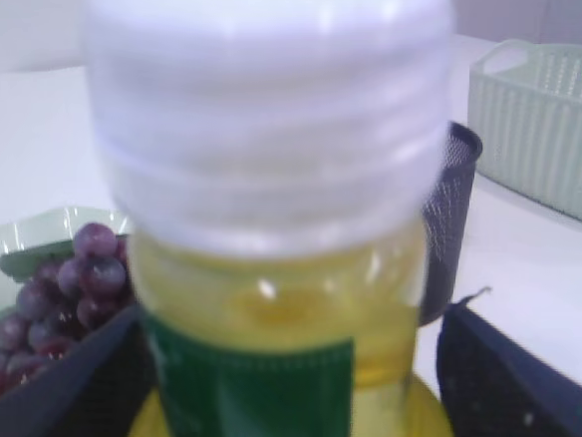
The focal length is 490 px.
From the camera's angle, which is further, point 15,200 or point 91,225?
point 15,200

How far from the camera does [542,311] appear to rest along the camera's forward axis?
0.997 ft

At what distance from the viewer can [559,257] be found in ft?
1.145

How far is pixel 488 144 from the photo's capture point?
415 millimetres

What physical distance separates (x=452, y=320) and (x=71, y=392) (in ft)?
0.253

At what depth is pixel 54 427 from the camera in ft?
0.241

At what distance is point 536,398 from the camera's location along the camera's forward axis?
0.079 meters

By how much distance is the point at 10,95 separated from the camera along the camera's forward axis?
70.0 cm

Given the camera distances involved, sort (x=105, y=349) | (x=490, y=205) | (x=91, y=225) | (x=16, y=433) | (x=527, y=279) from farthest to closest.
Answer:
(x=490, y=205) → (x=527, y=279) → (x=91, y=225) → (x=105, y=349) → (x=16, y=433)

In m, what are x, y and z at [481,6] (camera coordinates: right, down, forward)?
(0.458, -0.509, 1.182)

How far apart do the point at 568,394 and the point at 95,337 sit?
0.282 feet

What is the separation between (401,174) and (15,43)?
74.5 centimetres

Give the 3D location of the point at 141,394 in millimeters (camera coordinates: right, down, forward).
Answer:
(-33, 39, 111)

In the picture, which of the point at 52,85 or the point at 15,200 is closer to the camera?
the point at 15,200

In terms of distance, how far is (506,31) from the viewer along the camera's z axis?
125.8 centimetres

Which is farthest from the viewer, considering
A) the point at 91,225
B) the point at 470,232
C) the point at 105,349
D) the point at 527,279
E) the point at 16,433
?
the point at 470,232

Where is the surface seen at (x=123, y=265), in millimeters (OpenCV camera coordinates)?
(-76, 21, 221)

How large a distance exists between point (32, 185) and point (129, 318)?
0.414 m

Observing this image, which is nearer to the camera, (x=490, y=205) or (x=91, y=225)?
(x=91, y=225)

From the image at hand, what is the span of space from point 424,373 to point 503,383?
0.628ft

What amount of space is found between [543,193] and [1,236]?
38.4 cm

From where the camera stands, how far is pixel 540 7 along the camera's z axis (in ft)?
4.162

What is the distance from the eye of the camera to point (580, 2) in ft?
3.912
